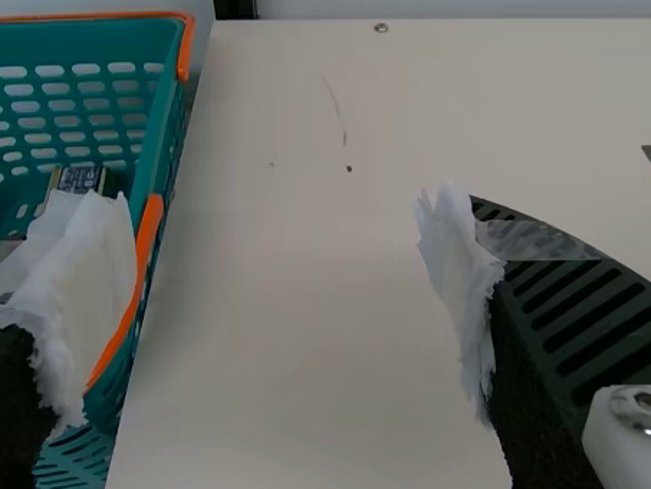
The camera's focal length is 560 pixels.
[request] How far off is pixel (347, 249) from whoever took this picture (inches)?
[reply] The camera sees pixel (347, 249) at a depth of 15 in.
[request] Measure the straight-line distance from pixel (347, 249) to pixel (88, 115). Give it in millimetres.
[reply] From pixel (347, 249) to pixel (88, 115) it is 318 mm.
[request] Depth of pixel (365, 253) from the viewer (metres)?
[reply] The z-distance from the camera to pixel (365, 253) is 0.37 m.
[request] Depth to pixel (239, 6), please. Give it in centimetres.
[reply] Seen from the camera, pixel (239, 6) lies at a depth of 55 cm.
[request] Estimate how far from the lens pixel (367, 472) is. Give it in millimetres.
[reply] The range from the camera to pixel (367, 472) is 286 mm.
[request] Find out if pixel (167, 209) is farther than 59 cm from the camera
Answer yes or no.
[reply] no
